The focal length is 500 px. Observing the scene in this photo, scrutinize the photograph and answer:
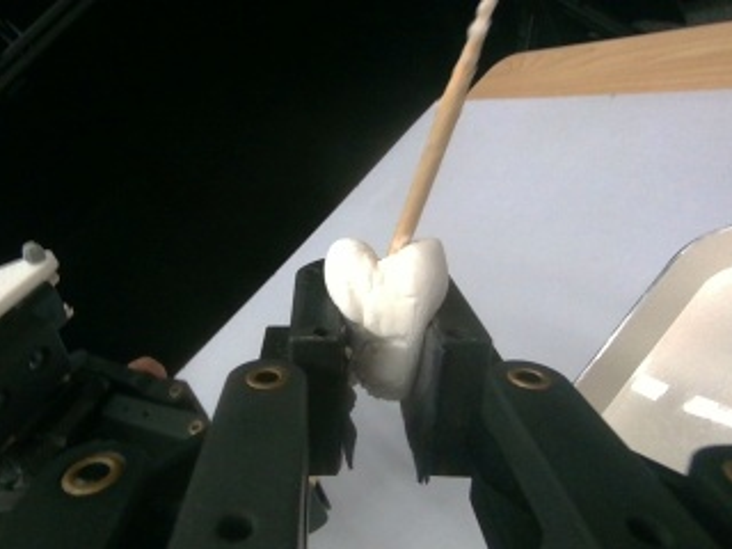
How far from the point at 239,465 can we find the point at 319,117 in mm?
1105

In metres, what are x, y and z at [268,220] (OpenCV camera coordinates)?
(-0.217, -0.120, 1.092)

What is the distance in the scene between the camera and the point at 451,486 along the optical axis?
24.2 centimetres

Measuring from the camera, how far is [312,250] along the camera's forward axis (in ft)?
1.585

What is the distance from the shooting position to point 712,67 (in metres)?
0.359

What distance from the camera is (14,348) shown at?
0.149 metres

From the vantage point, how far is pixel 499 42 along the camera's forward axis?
137.3 cm

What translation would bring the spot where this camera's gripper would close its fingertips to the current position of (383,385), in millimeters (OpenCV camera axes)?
(5, 14, -21)

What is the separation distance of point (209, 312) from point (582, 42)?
1154mm

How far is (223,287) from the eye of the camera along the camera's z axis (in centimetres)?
108.4

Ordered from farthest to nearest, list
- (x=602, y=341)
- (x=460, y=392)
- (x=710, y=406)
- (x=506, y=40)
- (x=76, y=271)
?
(x=506, y=40) > (x=76, y=271) > (x=602, y=341) > (x=710, y=406) > (x=460, y=392)

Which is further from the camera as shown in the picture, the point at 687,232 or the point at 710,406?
the point at 687,232

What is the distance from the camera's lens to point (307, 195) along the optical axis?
1.122 m

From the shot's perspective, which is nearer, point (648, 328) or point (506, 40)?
point (648, 328)

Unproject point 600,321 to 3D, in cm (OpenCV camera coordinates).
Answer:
(11.5, 2.3, 25.6)

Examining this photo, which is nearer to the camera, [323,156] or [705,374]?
[705,374]

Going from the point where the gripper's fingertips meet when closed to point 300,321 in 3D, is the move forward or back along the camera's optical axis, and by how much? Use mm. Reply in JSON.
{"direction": "back", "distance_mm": 29}

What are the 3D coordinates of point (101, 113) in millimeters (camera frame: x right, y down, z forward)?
(-497, -304, 889)

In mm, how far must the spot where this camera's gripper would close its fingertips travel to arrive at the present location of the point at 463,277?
230

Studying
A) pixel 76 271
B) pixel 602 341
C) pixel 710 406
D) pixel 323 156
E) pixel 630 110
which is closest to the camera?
pixel 710 406

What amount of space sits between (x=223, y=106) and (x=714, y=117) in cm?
87.5

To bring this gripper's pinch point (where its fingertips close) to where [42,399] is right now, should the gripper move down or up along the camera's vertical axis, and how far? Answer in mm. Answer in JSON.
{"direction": "down", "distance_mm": 37}

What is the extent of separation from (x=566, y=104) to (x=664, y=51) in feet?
0.282

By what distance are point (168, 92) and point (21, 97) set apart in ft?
0.839

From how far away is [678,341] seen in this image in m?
0.227

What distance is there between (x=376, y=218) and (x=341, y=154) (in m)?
0.727

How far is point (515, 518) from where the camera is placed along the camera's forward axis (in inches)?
2.67
